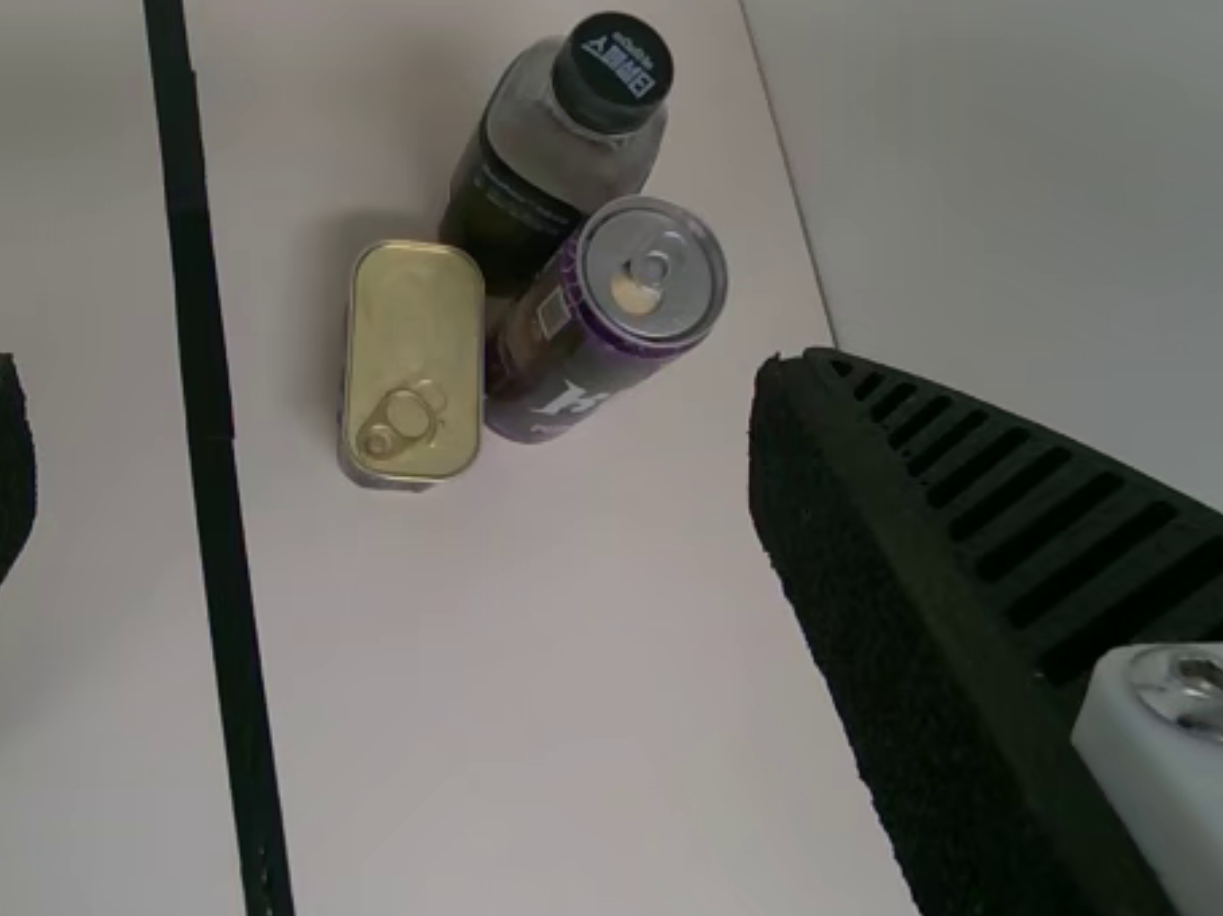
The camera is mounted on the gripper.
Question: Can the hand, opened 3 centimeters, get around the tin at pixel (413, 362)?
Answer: nope

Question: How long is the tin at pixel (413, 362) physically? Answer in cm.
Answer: 10.3 centimeters, roughly.

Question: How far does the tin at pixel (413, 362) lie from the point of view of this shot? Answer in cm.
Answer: It's roughly 43.5 centimeters from the lens.

